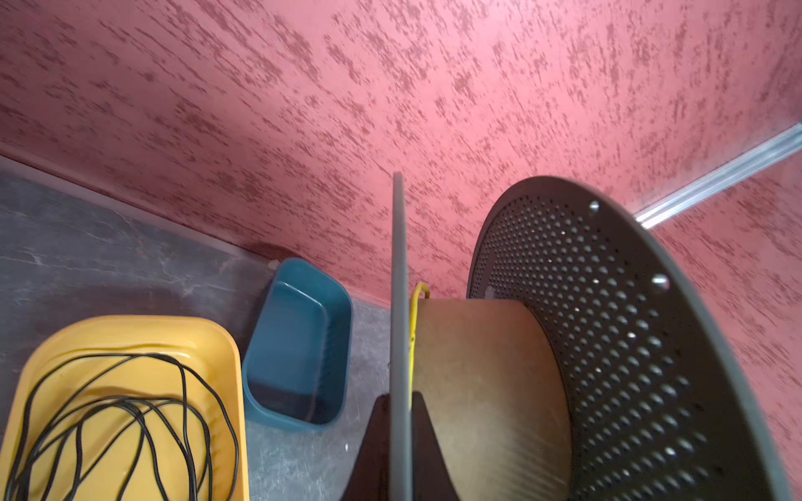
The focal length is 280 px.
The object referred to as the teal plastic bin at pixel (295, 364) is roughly 25.1 cm long.
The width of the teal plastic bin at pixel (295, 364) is 15.8 cm.
